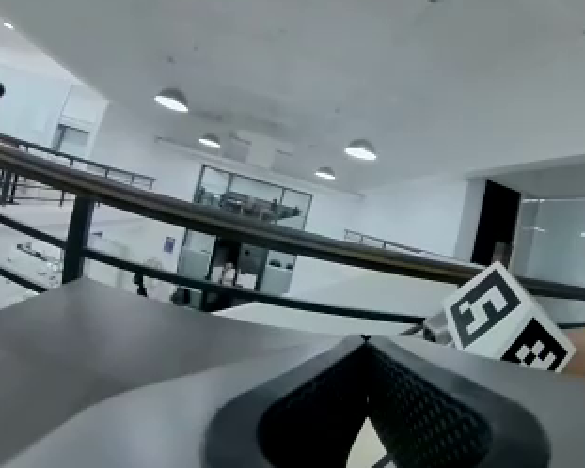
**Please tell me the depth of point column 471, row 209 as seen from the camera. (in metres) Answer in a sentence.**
By my estimate, point column 471, row 209 is 3.65 meters from the camera.

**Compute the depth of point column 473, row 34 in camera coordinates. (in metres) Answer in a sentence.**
The z-distance from the camera to point column 473, row 34 is 2.39 meters.

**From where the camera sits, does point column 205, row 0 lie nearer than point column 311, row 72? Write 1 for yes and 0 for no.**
1

